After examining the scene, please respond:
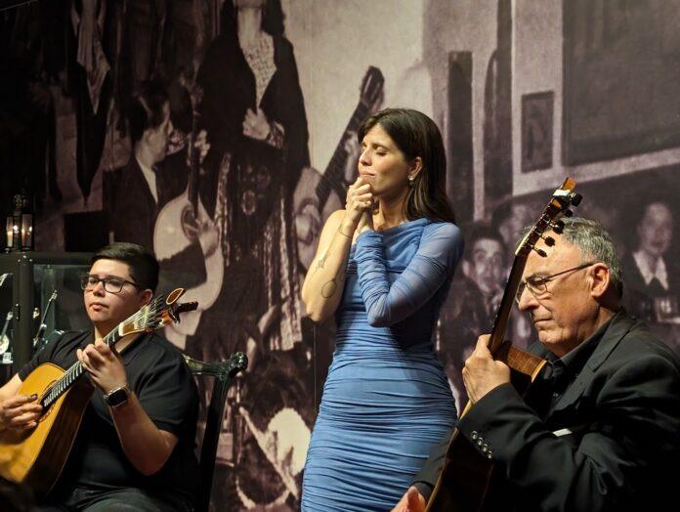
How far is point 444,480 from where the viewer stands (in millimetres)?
2184

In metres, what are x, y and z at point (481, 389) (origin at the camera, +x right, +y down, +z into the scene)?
(0.30, 0.29, 2.15)

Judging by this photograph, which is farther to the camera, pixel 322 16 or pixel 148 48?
pixel 148 48

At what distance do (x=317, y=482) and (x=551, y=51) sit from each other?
1753mm

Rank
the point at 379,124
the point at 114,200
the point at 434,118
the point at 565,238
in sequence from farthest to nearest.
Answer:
1. the point at 114,200
2. the point at 434,118
3. the point at 379,124
4. the point at 565,238

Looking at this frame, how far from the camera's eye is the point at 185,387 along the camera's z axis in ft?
10.6

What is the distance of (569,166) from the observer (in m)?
3.46

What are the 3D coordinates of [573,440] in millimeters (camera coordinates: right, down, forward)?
(495, 390, 2119)

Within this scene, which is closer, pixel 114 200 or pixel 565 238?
pixel 565 238

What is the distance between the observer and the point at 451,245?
2787 millimetres

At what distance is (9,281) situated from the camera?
5.00m

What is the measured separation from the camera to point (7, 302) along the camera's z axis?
4988 millimetres

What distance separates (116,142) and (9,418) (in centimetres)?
250

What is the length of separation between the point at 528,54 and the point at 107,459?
2.01m

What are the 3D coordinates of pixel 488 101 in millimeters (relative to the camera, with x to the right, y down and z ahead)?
(555, -581, 3756)

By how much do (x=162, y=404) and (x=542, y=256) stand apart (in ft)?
4.65

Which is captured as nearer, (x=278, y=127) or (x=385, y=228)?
(x=385, y=228)

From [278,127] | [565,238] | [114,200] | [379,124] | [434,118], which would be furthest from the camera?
[114,200]

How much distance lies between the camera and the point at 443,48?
12.8ft

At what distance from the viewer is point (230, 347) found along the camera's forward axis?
491 cm

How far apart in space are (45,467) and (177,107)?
251 centimetres

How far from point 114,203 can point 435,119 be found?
7.50 feet

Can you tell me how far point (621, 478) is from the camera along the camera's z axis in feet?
6.51
